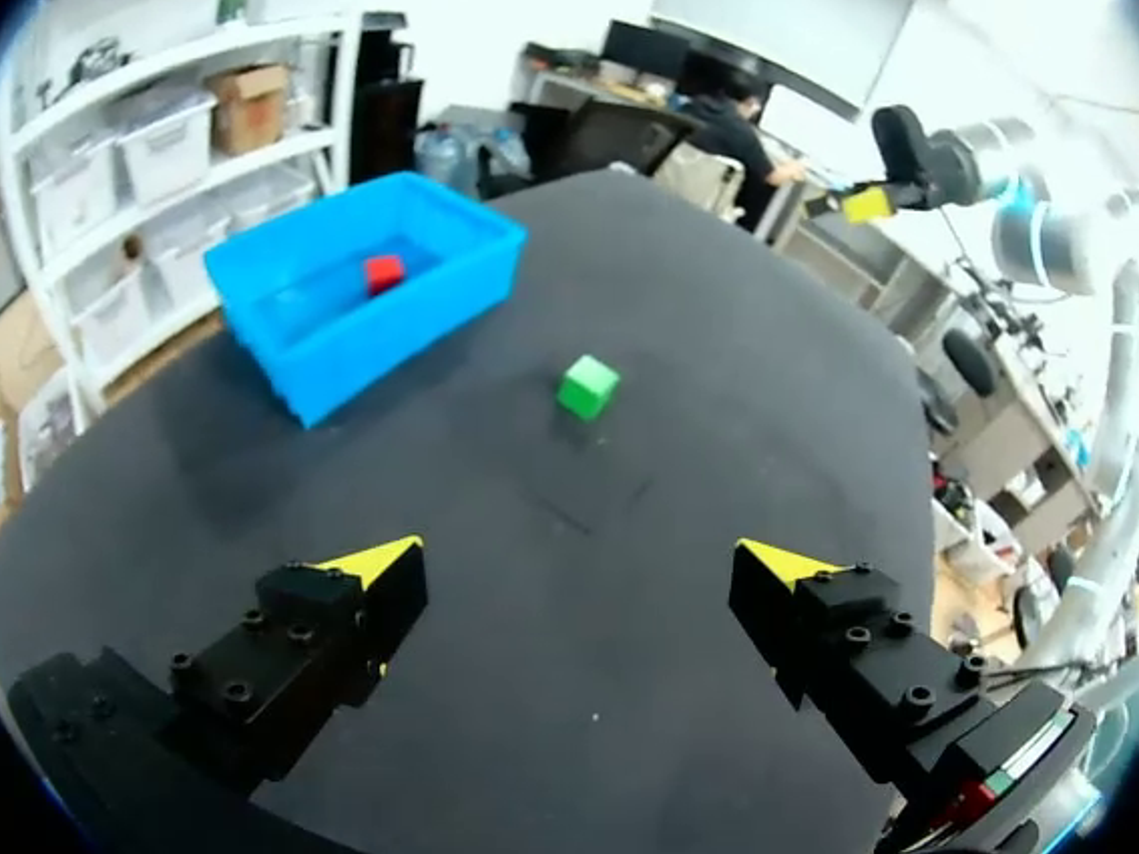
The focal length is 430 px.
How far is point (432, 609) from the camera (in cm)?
19.2
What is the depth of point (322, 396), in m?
0.237
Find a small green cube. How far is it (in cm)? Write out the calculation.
Pixel: (589, 384)
Edges: (571, 411), (602, 364)
Size in pixels = sqrt((602 - 571)^2 + (411 - 364)^2) = 56 px
Actual size: about 4.1 cm
Distance from the camera = focal length * actual size / size in pixels = 430 * 4.1 / 56 = 31.5 cm
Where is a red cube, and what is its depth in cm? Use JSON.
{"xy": [384, 270], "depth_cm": 31.4}
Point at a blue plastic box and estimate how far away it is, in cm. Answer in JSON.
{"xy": [300, 308], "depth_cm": 30.0}
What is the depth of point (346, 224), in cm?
33.6
